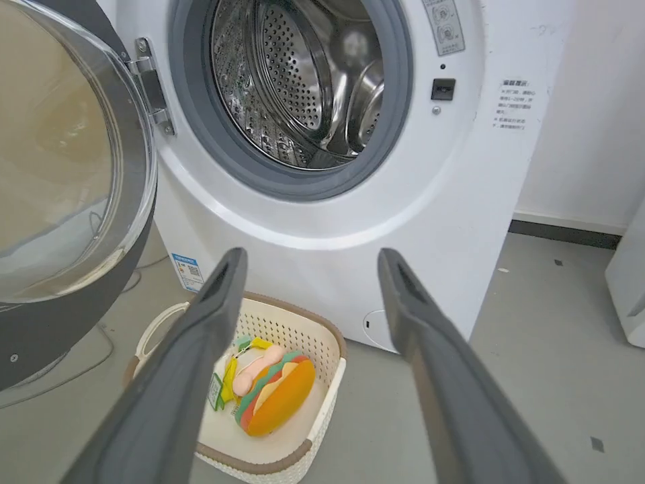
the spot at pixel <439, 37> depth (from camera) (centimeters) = 32.7
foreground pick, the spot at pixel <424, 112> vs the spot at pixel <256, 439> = spot at pixel <424, 112>
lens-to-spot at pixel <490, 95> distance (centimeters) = 32.4
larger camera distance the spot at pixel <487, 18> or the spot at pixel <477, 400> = spot at pixel <487, 18>
